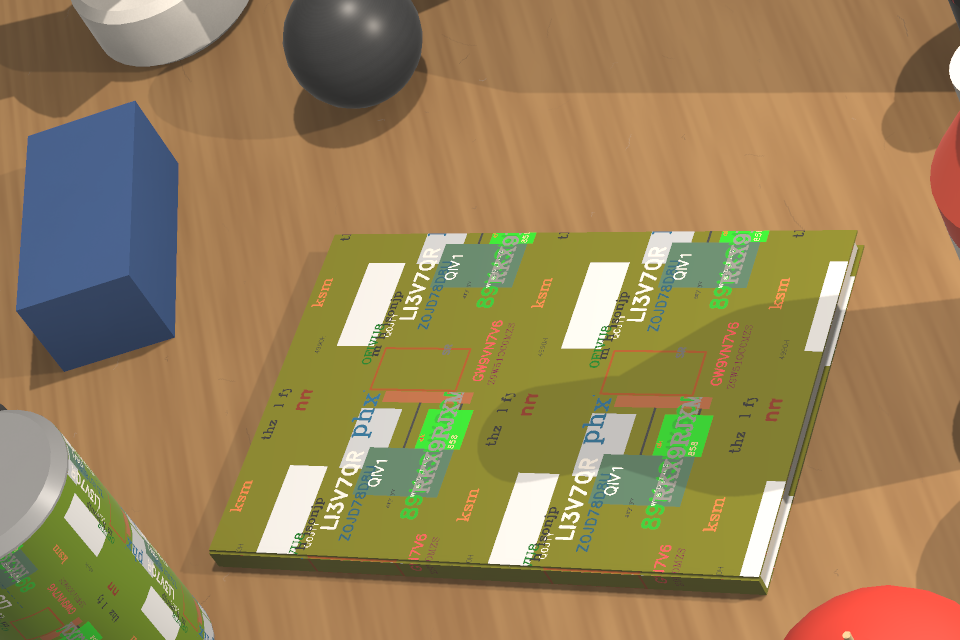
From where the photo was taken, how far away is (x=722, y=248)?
43.57 inches

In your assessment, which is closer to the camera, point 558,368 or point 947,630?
point 947,630

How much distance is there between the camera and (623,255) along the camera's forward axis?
1.123m

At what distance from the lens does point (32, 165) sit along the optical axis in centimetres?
123.7

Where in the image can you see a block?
[99,237]

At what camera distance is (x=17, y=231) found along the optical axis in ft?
4.196

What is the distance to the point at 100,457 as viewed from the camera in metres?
1.176

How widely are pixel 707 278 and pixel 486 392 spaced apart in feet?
0.297

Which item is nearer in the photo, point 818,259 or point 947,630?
point 947,630

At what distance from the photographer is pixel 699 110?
1.169 m

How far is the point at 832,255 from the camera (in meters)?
1.084

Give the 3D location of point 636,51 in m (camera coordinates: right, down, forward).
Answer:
(0.062, -0.107, 1.203)

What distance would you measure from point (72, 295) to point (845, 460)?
323mm

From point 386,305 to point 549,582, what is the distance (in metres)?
0.153

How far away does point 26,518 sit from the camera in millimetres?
995

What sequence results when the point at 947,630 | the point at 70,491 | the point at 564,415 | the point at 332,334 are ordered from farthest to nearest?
the point at 332,334
the point at 564,415
the point at 70,491
the point at 947,630

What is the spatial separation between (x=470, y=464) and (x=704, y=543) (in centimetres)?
10.4

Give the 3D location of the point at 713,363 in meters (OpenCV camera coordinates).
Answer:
(0.083, 0.015, 1.074)
